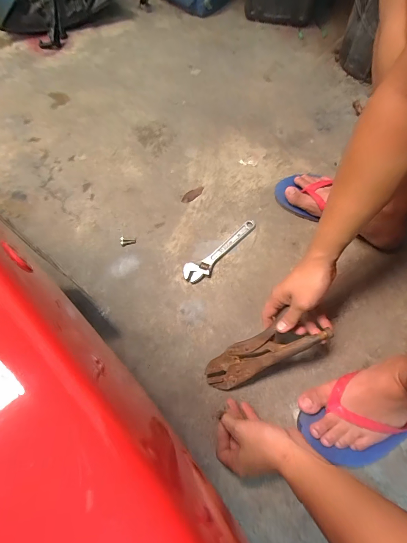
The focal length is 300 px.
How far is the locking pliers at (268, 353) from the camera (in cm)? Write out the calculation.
Edge pixels: (218, 389), (330, 329)
Actual size across the view ≈ 21.5 cm
Size in pixels = √((330 - 218)² + (389 - 329)²) = 127 px
Depth = focal length · actual size / size in pixels = 300 · 21.5 / 127 = 50.8 cm
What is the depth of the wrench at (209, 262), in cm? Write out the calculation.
Edge pixels: (183, 277), (255, 227)
Actual size across the view ≈ 18.5 cm
Size in pixels = √((255 - 183)² + (277 - 227)²) = 88 px
Depth = focal length · actual size / size in pixels = 300 · 18.5 / 88 = 63.1 cm
